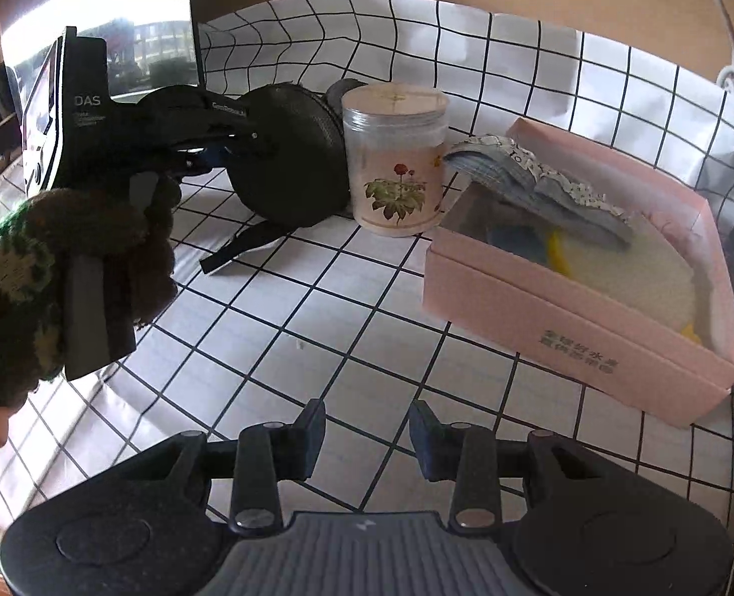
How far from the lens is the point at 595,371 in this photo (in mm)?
180

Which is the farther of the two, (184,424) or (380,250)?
(380,250)

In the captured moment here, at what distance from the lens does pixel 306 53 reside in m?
0.346

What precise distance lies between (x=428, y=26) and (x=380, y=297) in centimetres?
25.2

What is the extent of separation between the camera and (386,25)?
11.48 inches

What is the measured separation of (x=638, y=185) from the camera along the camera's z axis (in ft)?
0.829

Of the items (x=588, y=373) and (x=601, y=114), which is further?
(x=601, y=114)

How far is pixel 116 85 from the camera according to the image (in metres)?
0.327

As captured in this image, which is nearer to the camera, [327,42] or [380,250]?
[380,250]

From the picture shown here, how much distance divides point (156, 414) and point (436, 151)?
249 mm

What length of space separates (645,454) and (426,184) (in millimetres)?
228

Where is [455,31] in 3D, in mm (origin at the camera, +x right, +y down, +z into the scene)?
(77, -235, 262)

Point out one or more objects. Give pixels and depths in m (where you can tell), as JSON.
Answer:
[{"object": "flowered jar", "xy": [398, 168], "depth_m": 0.240}, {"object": "round pouch", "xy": [290, 158]}, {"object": "strap", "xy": [240, 248], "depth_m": 0.268}, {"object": "pink box", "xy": [576, 303], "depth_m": 0.161}]

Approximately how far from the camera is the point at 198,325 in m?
0.236

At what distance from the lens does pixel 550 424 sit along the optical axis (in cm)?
17.9

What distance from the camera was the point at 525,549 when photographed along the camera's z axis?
44mm

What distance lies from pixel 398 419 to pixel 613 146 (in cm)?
30.3

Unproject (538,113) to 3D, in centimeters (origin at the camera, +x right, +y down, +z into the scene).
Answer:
(16.2, -17.8, 30.0)
